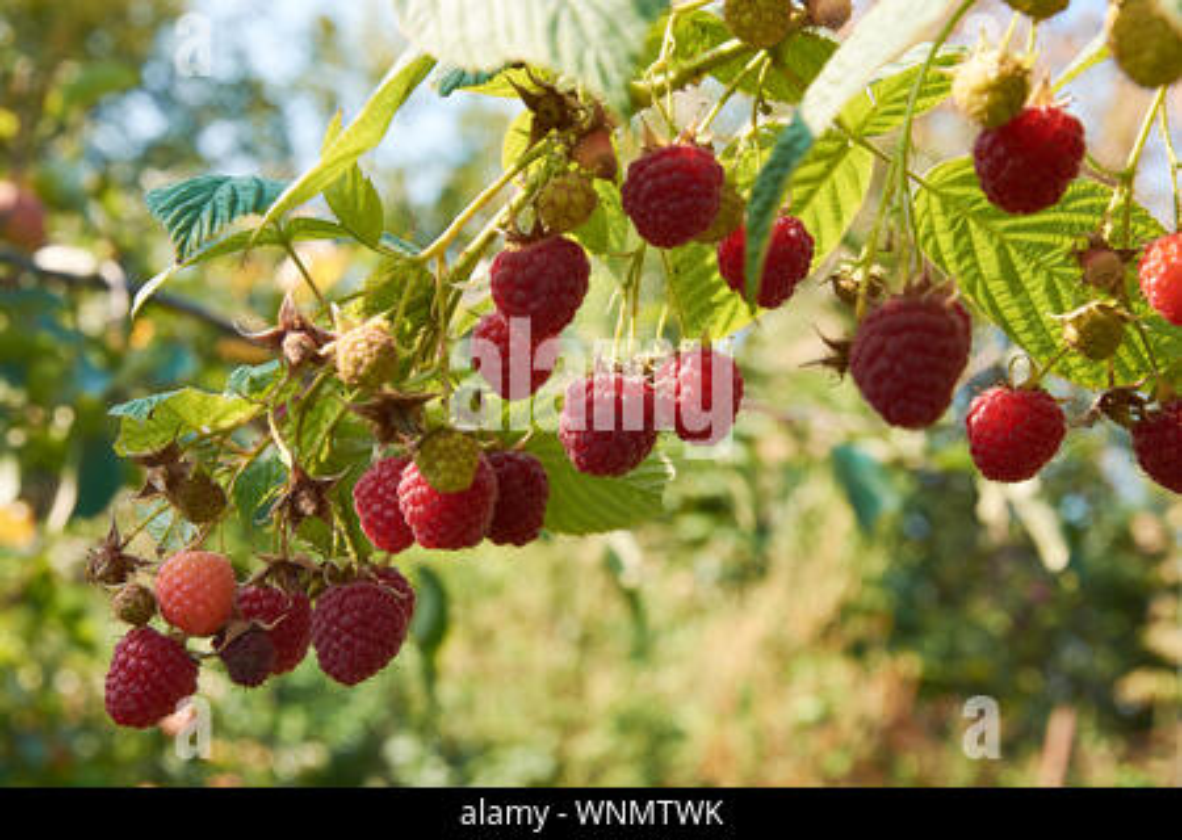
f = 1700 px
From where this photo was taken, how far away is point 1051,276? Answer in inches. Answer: 14 inches
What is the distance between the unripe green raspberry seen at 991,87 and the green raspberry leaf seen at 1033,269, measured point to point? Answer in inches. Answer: 3 inches
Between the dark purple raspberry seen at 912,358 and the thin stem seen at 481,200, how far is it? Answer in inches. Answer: 4 inches
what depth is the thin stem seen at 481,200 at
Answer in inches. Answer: 13 inches
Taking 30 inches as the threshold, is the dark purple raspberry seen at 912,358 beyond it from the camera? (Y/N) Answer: N
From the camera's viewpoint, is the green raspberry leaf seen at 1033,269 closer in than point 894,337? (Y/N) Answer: N
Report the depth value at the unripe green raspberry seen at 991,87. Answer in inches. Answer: 11 inches
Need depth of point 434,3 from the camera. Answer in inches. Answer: 11 inches
